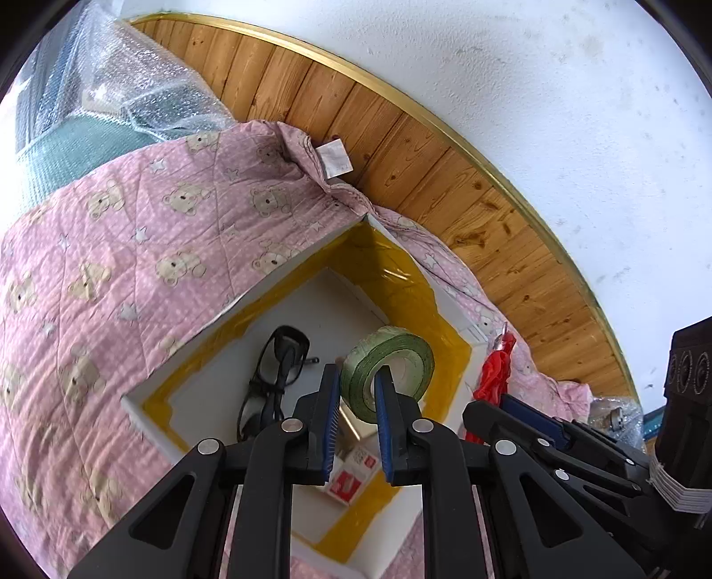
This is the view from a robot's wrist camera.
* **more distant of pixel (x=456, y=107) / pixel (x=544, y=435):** pixel (x=456, y=107)
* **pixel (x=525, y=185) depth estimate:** 0.348 m
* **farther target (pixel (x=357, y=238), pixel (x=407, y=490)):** pixel (x=357, y=238)
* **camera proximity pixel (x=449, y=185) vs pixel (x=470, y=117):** pixel (x=470, y=117)
